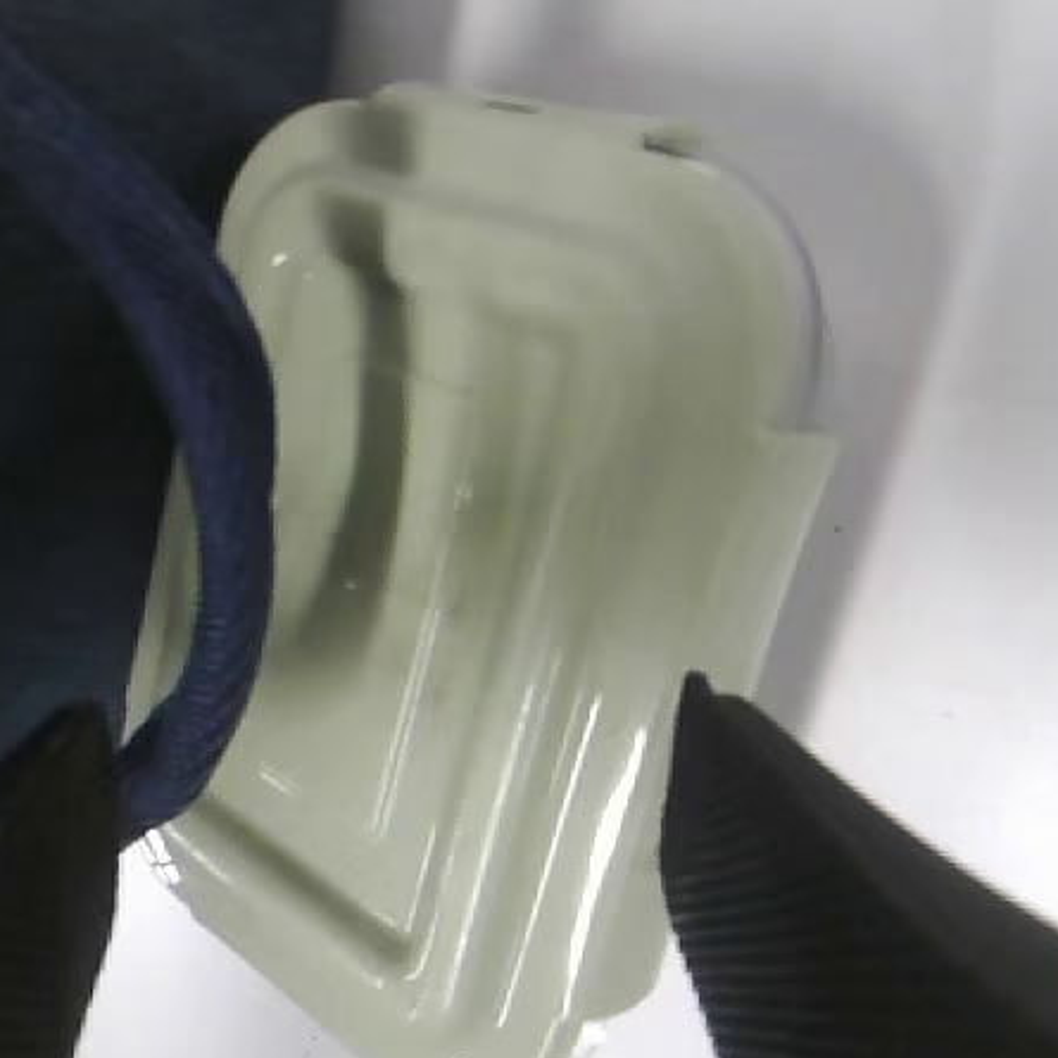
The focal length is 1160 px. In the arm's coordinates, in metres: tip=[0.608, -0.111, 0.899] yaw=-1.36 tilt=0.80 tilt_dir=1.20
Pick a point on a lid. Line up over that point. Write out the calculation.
Lid: pixel (517, 616)
Where the gripper would land: (620, 706)
Error right in the image ≈ -0.015 m
Error up in the image ≈ 0.011 m
Image right, in the arm's axes = (cos(yaw), sin(yaw)) = (cos(-1.36), sin(-1.36)) = (0.209, -0.978)
Image up, in the arm's axes = (-sin(yaw), cos(yaw)) = (0.978, 0.209)
Move = error right × image right + error up × image up = -0.015 × (0.209, -0.978) + 0.011 × (0.978, 0.209) = (0.008, 0.017) m
Goal = tip + move = (0.608, -0.111) + (0.008, 0.017) = (0.616, -0.094) m
Distance to move = √(0.008² + 0.017²) = 0.019 m
Lined up before moving (within 0.02 m)? 0.019 < 0.02, so yes
